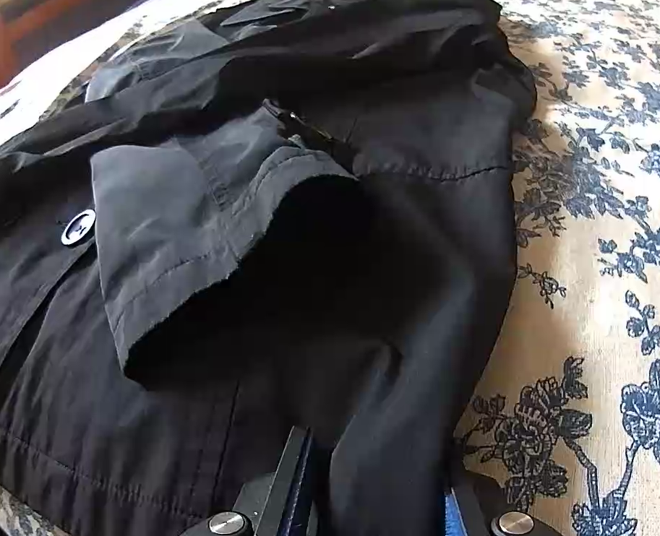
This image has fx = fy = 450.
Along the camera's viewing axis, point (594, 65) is 323 mm out.
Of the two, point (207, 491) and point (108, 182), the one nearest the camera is point (207, 491).
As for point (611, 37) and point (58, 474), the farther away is point (611, 37).
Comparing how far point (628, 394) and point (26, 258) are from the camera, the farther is point (26, 258).
